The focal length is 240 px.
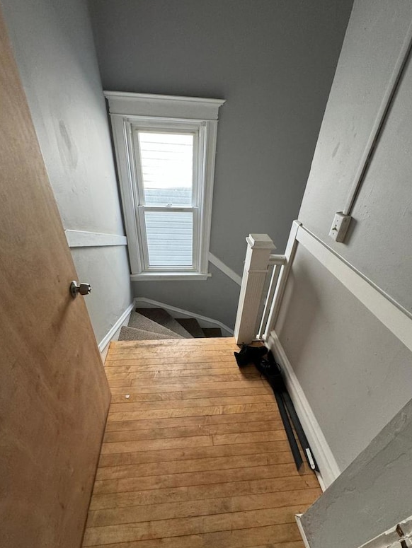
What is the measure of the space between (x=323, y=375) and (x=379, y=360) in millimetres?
390

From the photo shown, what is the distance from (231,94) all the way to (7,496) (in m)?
2.59

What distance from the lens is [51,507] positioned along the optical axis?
69 cm

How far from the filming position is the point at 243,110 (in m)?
2.11

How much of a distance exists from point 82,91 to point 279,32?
1.49 meters

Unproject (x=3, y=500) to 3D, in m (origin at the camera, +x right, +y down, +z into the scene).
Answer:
(-0.45, 0.50, 0.50)

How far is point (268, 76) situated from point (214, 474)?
9.00 feet

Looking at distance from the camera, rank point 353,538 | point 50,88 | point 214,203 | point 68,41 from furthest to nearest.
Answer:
point 214,203 > point 68,41 > point 50,88 > point 353,538

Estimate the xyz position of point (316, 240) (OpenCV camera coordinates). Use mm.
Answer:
(543, -159, 1173)

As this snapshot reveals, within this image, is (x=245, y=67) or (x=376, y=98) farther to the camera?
(x=245, y=67)

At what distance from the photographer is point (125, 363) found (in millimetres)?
1623

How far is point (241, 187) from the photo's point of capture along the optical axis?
2.46 meters

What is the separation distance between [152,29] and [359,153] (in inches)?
71.3

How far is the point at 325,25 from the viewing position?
1812 mm

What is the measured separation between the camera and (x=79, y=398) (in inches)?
37.1

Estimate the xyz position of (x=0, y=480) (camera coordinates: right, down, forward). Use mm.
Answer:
(-449, 453, 495)

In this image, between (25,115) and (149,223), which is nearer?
(25,115)

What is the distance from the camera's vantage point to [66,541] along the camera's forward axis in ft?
2.50

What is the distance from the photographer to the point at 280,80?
2.00 meters

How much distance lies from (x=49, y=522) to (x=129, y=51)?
8.69ft

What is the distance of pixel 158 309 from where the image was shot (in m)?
3.21

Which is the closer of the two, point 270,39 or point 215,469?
point 215,469

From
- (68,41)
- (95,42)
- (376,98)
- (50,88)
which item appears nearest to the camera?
(376,98)
